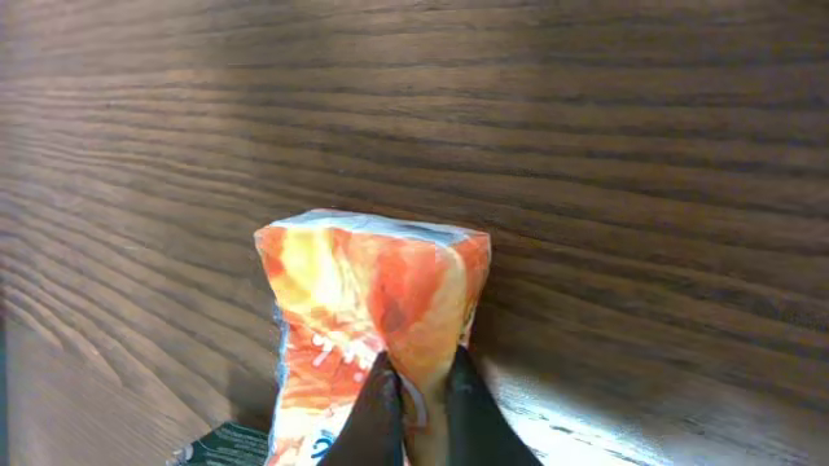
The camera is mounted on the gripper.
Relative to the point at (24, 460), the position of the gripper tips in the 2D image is higher.
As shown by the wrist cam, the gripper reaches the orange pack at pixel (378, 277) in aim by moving up.
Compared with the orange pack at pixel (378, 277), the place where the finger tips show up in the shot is lower.
